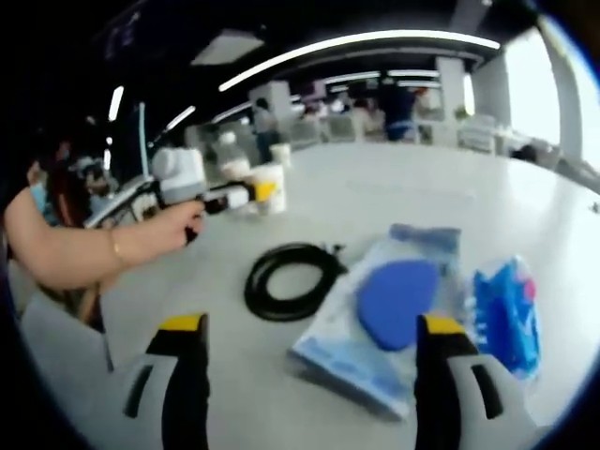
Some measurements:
(1) Between the surface at (294, 347) and the pouch at pixel (394, 309), which is nearer the lens? Reply in plain English.
Solution: The surface at (294, 347) is closest.
(2) How much distance lies between the surface at (347, 305) and the pouch at pixel (394, 309), point to point? Reply in plain English.
Solution: Just about 45 mm.
(3) Tell me how far into the scene the surface at (275, 256) sits, measured from the camera. Reply in plain English.
Solution: About 253 mm from the camera.
(4) Which of the surface at (348, 127) and the surface at (337, 355) is the camera farther from? Reply in plain English.
Solution: My answer is the surface at (348, 127).
(5) What's the camera's distance to the surface at (187, 219)? Reply in plain English.
Solution: Its depth is about 237 mm.
